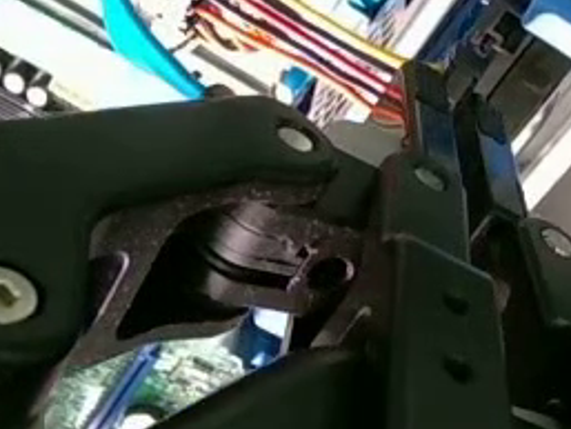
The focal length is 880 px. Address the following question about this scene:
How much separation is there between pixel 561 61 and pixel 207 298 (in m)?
0.092

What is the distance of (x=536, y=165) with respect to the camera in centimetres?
18.1

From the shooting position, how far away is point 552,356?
0.103 metres

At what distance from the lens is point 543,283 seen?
0.112m

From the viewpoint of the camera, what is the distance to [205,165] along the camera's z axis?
101mm

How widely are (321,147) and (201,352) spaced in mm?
299

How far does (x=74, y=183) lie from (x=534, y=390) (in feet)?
0.188

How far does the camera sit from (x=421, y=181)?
118 mm

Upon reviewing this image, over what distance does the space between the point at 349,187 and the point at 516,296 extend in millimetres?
27

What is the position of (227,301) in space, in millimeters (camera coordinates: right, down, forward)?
(-7, 11, 117)

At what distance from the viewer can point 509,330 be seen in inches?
4.49

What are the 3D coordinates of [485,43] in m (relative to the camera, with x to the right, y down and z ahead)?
(0.039, -0.033, 0.168)

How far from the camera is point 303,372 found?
8.8 cm

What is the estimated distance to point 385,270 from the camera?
97 mm

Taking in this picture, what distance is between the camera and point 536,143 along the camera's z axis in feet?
0.594

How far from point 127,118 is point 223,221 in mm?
18

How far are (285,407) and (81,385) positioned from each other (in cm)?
35.9

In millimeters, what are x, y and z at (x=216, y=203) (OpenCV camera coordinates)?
(-8, -1, 105)
